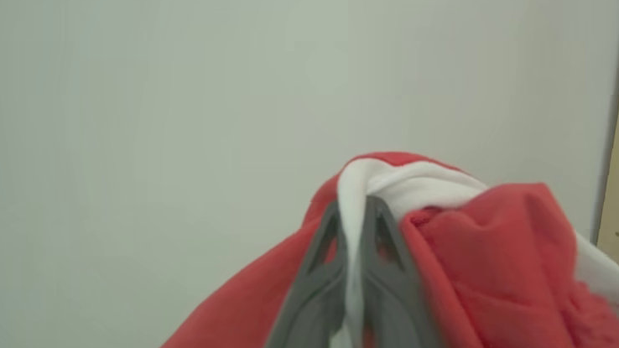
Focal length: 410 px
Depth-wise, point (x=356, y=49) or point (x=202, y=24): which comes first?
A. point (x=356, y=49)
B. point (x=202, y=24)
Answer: B
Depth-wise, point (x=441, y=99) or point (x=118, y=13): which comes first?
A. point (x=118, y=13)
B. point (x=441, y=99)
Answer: A
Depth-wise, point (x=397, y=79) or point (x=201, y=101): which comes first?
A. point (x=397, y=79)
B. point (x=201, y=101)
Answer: B
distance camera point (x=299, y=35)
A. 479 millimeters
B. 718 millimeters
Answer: A
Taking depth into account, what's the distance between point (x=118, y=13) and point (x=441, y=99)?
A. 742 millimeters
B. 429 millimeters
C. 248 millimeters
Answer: B
